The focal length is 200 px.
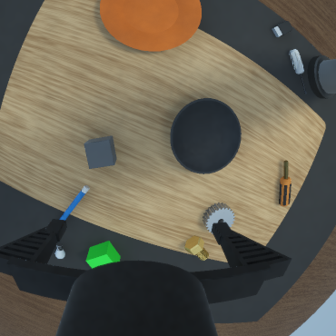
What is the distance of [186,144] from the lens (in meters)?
0.311

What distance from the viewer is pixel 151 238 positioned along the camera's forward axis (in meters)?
0.357

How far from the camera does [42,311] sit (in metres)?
1.574

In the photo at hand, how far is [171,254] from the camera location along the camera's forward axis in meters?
0.380

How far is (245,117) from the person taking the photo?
0.318m

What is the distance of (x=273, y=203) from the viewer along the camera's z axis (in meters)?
0.381

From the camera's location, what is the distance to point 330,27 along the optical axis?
45.35 inches

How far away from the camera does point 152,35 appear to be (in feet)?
0.824

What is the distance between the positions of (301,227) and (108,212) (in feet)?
1.505

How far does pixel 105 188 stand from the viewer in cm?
31.5

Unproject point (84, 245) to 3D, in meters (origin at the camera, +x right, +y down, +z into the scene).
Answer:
(-0.155, 0.150, 0.346)

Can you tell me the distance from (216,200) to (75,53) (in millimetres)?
334

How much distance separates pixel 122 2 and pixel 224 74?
0.196m

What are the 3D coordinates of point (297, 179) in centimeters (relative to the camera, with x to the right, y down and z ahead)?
(27.6, 2.7, 37.6)

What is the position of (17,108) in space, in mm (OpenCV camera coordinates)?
(-238, -94, 252)
